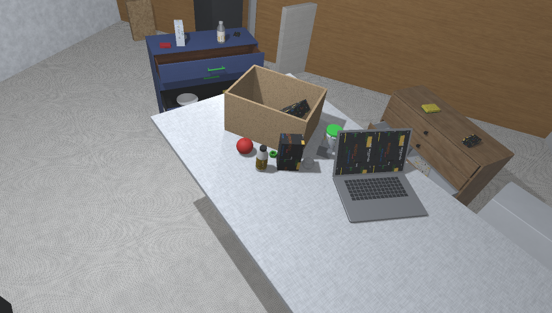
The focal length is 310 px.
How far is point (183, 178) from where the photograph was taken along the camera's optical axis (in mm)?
2455

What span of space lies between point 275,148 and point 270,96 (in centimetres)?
33.8

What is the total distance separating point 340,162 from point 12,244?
2.080 m

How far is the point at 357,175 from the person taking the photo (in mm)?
1415

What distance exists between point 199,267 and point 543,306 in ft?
5.521

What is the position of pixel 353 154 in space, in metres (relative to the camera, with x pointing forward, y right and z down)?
(1.370, 0.339, -0.007)

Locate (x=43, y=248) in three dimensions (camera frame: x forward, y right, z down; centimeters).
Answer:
(194.6, -145.1, 57.6)

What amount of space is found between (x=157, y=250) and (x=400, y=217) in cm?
152.2

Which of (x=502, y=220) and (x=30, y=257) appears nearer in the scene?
(x=30, y=257)

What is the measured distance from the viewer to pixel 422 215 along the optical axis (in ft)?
4.266

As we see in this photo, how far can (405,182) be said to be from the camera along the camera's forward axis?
1421mm

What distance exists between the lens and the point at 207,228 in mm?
2173

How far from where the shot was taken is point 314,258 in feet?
3.673

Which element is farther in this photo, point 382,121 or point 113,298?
point 382,121

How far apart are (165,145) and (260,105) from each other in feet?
5.254

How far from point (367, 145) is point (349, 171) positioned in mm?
138

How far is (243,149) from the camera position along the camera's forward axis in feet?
4.593

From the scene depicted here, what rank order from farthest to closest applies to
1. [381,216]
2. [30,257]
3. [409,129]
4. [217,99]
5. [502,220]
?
[502,220] > [30,257] > [217,99] > [409,129] > [381,216]

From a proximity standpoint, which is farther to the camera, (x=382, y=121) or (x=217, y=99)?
(x=382, y=121)

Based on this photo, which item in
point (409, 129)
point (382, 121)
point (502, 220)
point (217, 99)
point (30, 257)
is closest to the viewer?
point (409, 129)

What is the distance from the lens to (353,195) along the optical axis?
1328 millimetres

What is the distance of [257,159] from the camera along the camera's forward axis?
1.337m

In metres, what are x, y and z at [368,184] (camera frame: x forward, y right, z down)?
(1.382, 0.409, 0.126)
